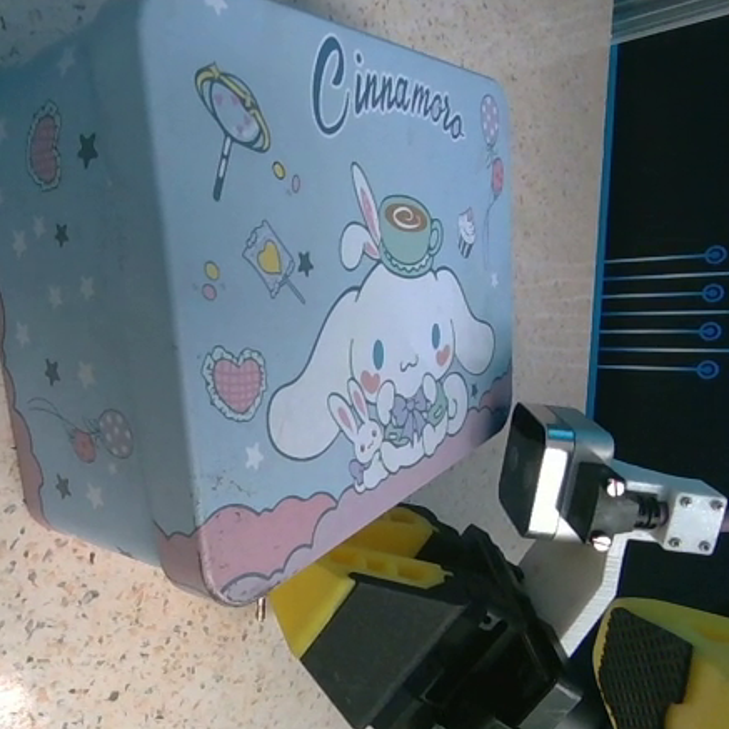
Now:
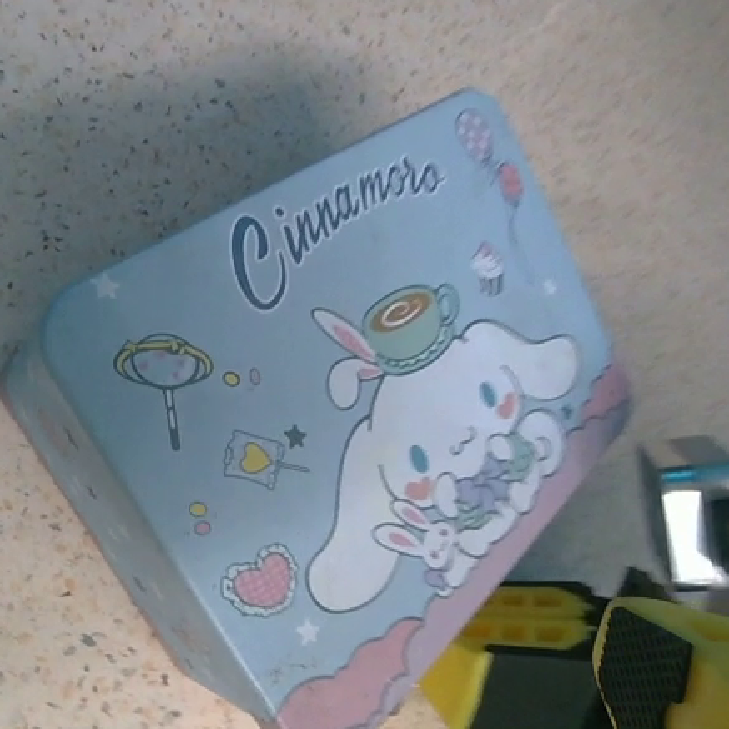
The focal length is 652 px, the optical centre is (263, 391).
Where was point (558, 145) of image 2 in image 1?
hidden
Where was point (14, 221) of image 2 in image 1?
[47, 23]
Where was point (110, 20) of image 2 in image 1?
out of view
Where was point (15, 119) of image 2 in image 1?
out of view
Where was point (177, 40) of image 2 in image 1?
out of view
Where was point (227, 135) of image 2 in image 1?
hidden
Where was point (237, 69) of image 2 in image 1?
out of view
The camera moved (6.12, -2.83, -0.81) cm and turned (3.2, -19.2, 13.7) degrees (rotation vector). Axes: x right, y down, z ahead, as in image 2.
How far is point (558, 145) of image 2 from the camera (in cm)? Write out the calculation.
In image 1: hidden, so can't triangulate
Depth by eye ≈ 36.0 cm
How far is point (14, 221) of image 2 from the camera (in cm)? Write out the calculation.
In image 1: (47, 23)
Lens distortion: small
Without the rotation = (47, 23) rotated by (-3.2, 19.2, -13.7) degrees = (205, 123)
Shift in x = 205 - 14 = 191 px
Pixels from centre = 205 - 263 = -58 px
Depth = (focal length · move right - pixels from centre · move ahead) / shift = (652 · 6.12 - (-58) · (-0.81)) / 191 = (3990.24 - 46.98) / 191 = 3943.26 / 191 = 20.6 cm
